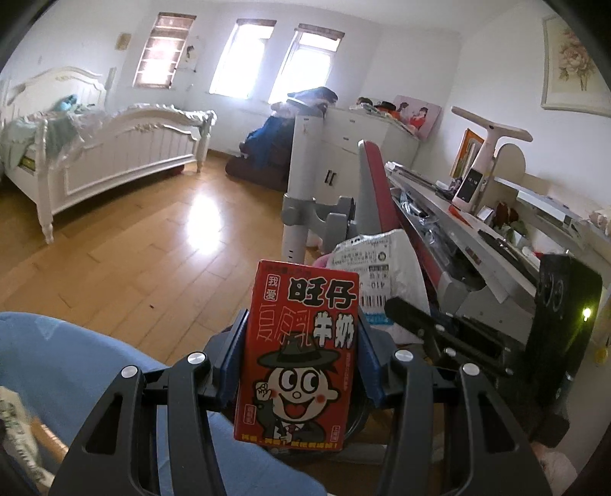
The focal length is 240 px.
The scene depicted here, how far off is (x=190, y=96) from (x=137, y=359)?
3.924 metres

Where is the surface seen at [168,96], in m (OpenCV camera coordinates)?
(-2.072, -2.468, 2.606)

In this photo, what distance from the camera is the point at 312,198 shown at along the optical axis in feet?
2.097

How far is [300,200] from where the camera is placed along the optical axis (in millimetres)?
622

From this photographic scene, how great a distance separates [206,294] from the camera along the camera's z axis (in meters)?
0.988

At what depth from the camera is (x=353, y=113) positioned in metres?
1.853

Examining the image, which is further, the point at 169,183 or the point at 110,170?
the point at 169,183

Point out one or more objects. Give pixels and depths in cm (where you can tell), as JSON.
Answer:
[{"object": "red milk box", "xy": [300, 359], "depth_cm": 9.1}, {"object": "blue table cover", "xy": [76, 366]}]

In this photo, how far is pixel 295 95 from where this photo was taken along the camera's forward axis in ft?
7.053

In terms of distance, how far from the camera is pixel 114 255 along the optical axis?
931mm

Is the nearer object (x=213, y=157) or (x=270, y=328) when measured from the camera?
(x=270, y=328)

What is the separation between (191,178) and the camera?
6.911 ft

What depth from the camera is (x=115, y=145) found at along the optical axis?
41.48 inches

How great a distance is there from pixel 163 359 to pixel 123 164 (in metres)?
1.402

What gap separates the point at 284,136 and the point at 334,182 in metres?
0.726

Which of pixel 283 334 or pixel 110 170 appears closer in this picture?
pixel 283 334

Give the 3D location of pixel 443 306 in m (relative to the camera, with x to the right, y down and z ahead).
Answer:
(0.214, 0.078, 0.300)

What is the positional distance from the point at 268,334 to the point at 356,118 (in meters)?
2.233
